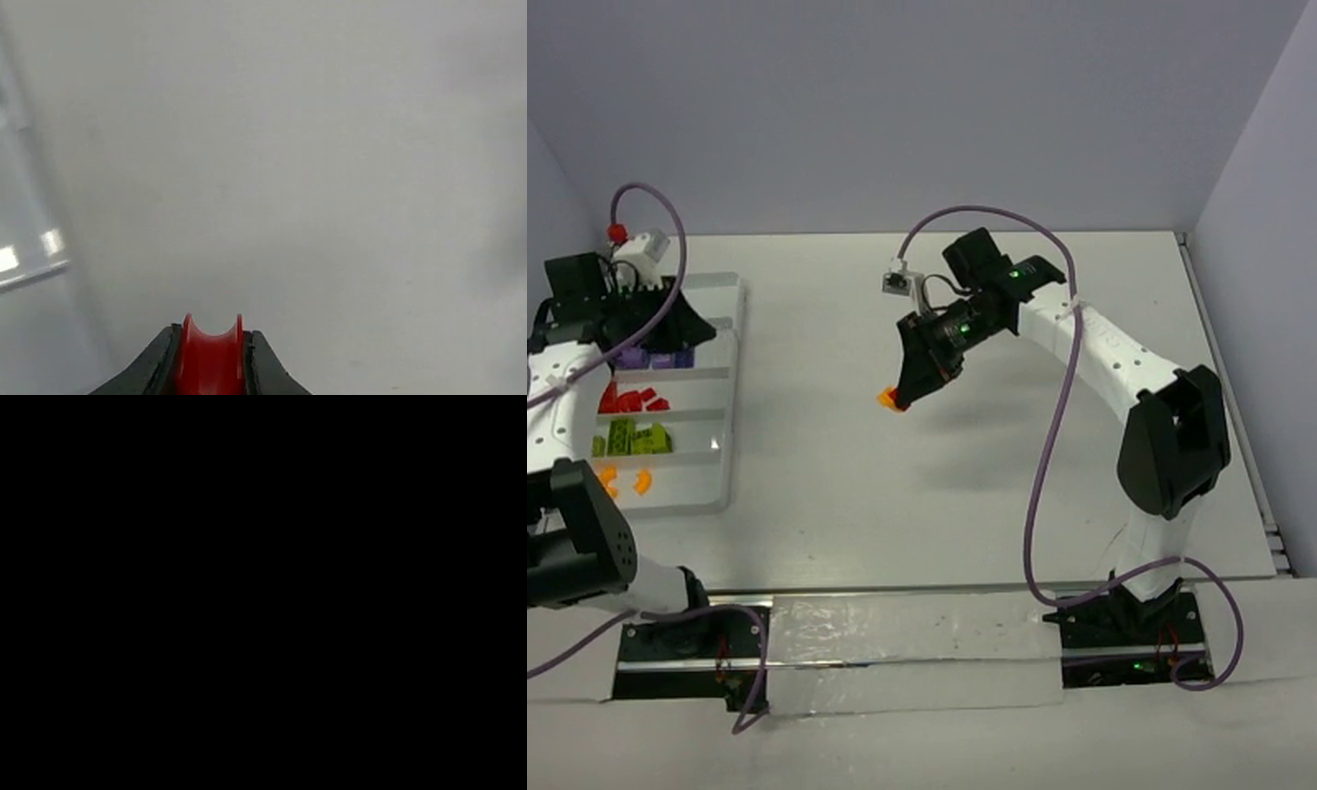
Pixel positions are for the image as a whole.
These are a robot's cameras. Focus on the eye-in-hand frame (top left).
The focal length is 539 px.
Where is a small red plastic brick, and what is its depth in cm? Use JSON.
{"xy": [210, 372], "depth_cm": 11.3}
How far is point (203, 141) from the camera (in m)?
0.34
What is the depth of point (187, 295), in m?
0.33
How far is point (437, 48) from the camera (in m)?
0.42
